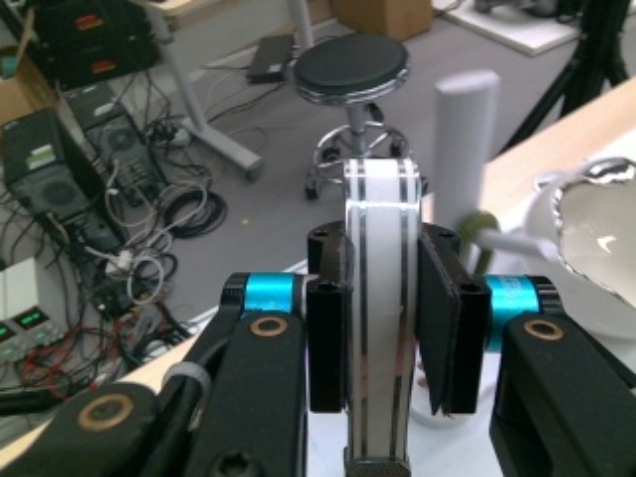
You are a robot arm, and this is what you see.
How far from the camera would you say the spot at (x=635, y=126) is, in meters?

About 0.52 m.

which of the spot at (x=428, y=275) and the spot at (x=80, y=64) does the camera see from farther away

The farther one is the spot at (x=80, y=64).

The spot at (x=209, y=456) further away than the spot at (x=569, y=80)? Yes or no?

no

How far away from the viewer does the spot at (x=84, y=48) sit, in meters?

About 2.30 m from the camera.

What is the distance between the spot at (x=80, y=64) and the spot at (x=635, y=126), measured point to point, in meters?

They're about 2.59 m apart.

